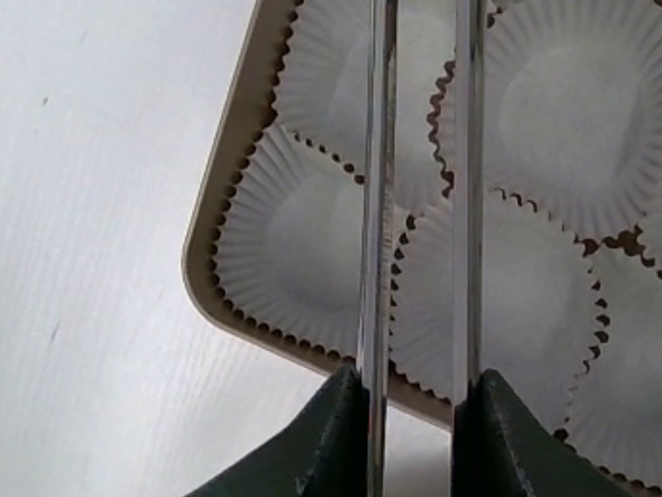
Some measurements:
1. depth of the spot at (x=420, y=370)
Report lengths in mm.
About 234 millimetres.
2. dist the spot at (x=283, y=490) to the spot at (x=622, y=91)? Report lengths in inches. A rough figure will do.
About 8 inches.
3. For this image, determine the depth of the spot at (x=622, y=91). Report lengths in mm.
About 240 millimetres.
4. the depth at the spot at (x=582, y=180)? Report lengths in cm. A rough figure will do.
About 24 centimetres.
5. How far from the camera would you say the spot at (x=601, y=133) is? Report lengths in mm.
About 243 millimetres.
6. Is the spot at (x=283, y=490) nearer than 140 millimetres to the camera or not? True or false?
True.
